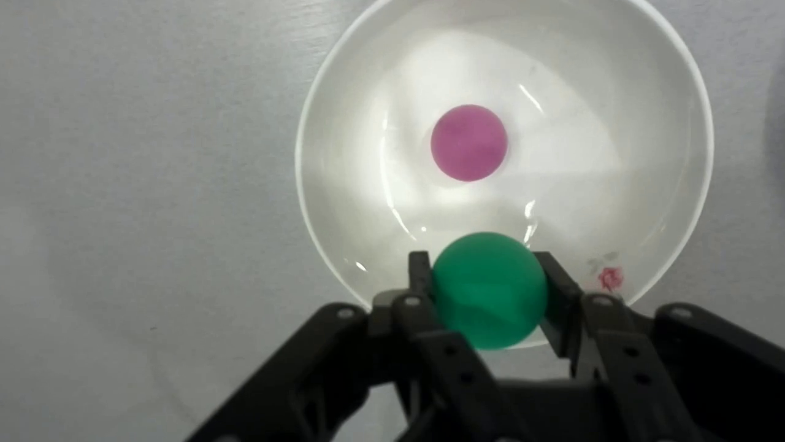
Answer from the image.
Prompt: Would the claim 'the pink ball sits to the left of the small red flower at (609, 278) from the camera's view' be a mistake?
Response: No

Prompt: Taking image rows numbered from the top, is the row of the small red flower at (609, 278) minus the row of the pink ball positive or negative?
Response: Positive

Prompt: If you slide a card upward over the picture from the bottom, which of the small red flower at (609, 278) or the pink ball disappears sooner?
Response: The small red flower

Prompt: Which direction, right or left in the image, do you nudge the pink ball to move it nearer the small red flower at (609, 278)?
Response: Right

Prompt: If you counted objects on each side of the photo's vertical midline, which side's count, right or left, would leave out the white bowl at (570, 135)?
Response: Left

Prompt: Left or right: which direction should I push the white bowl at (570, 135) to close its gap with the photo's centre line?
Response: Left

